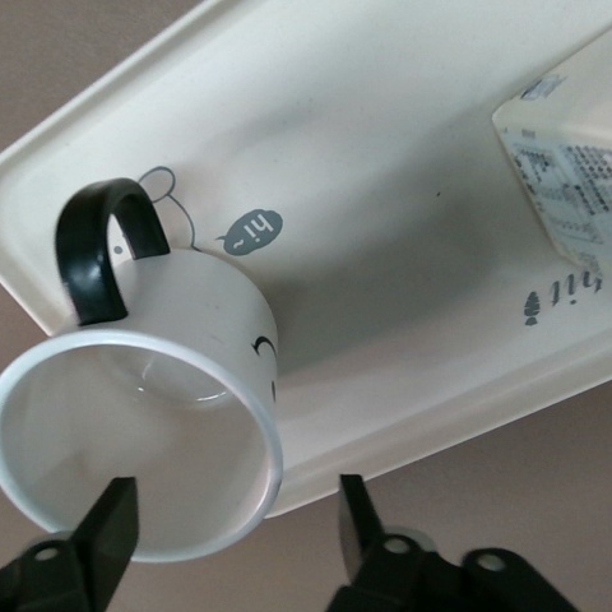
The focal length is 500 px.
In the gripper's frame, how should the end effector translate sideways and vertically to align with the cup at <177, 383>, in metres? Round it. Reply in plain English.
To line the gripper up with the cup at <177, 383> in its own frame, it should move 0.04 metres to the left and 0.02 metres up.

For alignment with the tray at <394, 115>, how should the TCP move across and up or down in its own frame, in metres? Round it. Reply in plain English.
To line the gripper up with the tray at <394, 115> in its own frame, it should move 0.06 metres to the right and 0.14 metres up.

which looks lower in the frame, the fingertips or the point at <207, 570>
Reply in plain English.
The point at <207, 570> is lower in the frame.

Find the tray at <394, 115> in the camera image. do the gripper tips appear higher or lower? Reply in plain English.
In the camera image, the gripper tips appear lower than the tray at <394, 115>.

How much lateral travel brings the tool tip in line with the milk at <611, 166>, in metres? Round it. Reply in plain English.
The lateral offset of the milk at <611, 166> from the gripper fingertips is 0.10 metres to the right.

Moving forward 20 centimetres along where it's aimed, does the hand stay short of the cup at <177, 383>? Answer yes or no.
no

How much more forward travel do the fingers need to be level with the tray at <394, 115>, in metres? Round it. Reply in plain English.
The approach depth from the fingertips to the tray at <394, 115> is about 0.04 metres.

